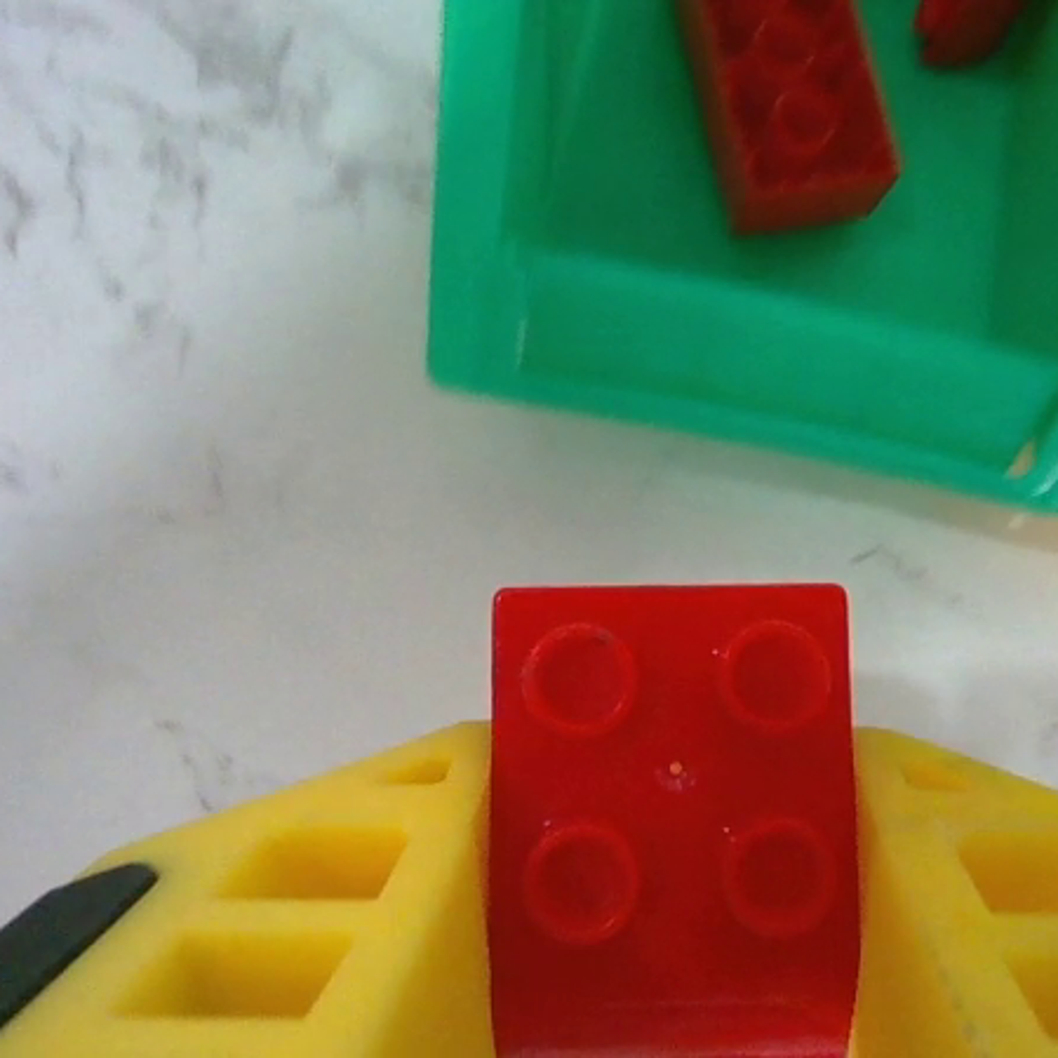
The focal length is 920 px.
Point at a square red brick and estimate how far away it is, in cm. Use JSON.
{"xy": [671, 812], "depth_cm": 7.9}
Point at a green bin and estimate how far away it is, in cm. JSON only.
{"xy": [741, 379], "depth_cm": 15.5}
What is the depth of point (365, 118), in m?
0.19
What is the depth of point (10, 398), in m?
0.17
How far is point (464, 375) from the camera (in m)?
0.15
